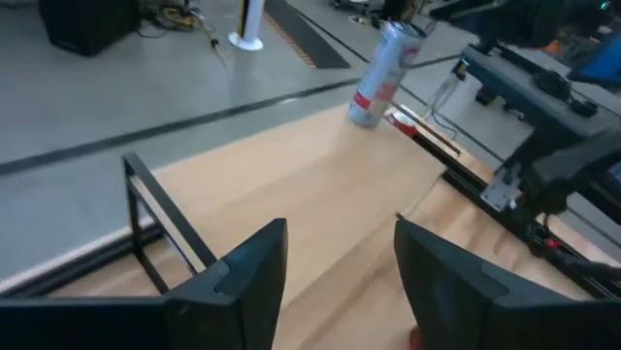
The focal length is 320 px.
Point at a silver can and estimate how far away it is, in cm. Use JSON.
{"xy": [379, 72], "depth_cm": 44.6}
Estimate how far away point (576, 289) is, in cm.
61.6
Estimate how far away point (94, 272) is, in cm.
37.9
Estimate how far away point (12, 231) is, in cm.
115.6
